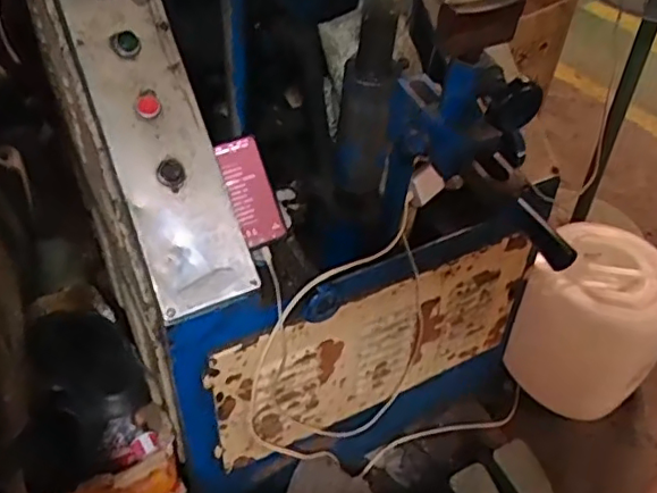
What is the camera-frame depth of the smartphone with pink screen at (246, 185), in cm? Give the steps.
Edges: (229, 141), (267, 245)
Real size across the view ≈ 15.5 cm
Size in the image = sqrt((267 - 229)^2 + (245 - 141)^2) = 111 px
Focal length ≈ 650 px
Distance = focal length * real size / size in the image = 650 * 15.5 / 111 = 90.8 cm
